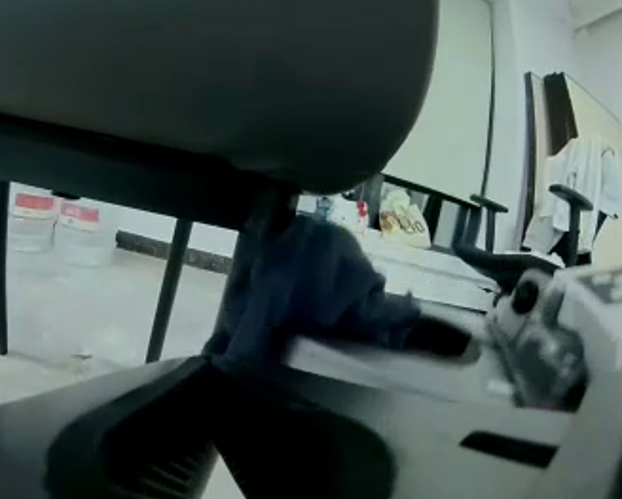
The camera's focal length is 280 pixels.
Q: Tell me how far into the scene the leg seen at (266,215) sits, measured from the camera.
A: It's roughly 149 mm from the lens.
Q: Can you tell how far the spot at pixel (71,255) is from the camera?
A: I'd say 861 mm.
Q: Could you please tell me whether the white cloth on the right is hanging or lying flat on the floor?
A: Hanging
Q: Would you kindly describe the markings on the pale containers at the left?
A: They have red and white bands near their tops.
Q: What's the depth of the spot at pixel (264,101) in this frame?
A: Maybe 103 mm.
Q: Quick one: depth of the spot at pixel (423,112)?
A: The depth is 1954 mm.
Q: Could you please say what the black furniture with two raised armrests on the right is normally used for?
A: Sitting on
